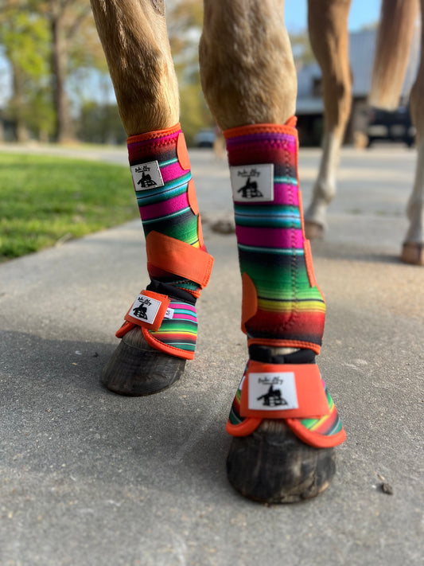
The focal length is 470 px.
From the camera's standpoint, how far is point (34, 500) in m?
0.79

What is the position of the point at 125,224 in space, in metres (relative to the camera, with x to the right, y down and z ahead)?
(-0.61, -0.41, 3.34)

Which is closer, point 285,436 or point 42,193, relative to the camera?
point 285,436

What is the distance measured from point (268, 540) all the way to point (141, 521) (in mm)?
198

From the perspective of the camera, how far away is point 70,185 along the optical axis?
17.0 feet

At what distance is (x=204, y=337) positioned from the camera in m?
1.46

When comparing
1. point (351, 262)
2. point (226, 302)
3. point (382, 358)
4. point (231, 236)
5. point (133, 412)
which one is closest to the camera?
point (133, 412)

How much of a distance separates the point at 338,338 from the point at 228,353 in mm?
358

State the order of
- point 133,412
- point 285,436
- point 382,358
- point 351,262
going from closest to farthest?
point 285,436 < point 133,412 < point 382,358 < point 351,262

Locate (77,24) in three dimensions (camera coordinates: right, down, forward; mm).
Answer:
(-6019, -11574, 21234)

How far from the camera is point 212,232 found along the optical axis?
2.97 meters

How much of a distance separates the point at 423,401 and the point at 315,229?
5.74 ft

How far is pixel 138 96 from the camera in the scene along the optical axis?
1.04 metres

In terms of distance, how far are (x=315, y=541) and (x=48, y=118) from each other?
33.5m

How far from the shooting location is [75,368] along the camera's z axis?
1.24 metres

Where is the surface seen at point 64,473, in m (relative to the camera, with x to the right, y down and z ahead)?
(-0.26, 0.34, 0.85)

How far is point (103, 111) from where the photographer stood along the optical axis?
4322cm

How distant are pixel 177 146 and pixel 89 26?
24751mm

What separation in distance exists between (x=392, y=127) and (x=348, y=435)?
18454 millimetres

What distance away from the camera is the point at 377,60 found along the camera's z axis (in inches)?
107

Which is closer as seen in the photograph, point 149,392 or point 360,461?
point 360,461

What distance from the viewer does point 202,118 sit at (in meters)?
39.9

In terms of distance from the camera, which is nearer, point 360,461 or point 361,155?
point 360,461
